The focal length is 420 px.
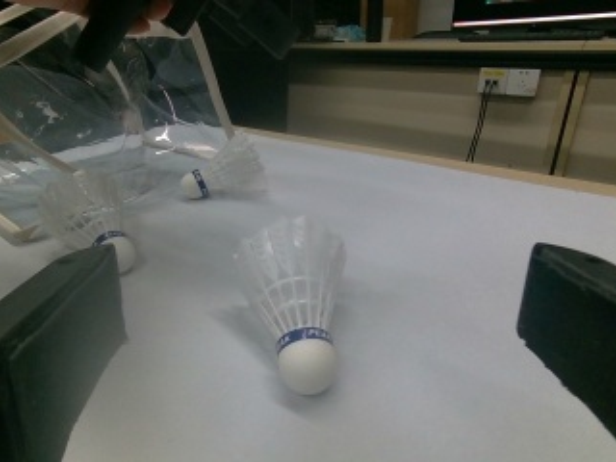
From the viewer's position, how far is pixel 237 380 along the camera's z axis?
0.625 feet

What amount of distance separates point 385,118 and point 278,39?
150.5 centimetres

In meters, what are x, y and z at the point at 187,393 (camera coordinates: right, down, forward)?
(-0.054, 0.073, 0.183)

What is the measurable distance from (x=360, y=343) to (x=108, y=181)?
0.220 metres

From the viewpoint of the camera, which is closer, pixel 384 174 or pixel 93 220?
pixel 93 220

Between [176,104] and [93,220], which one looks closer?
[93,220]

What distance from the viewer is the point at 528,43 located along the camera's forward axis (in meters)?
1.327

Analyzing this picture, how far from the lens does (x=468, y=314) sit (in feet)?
0.774

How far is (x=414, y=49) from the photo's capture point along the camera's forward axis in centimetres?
150.1

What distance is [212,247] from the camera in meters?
0.310

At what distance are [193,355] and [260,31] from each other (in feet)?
0.661

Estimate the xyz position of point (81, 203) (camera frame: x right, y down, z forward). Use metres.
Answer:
(-0.157, -0.019, 0.280)

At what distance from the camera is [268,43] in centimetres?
27.2

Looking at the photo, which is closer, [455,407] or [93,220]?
[455,407]

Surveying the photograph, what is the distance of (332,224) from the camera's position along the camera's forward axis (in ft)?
1.128

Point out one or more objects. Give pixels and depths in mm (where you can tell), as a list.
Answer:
- white shuttlecock (299, 297): 194 mm
- clear bag (20, 106)

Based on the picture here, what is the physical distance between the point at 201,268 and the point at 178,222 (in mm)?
85

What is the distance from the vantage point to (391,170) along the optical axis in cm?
46.1
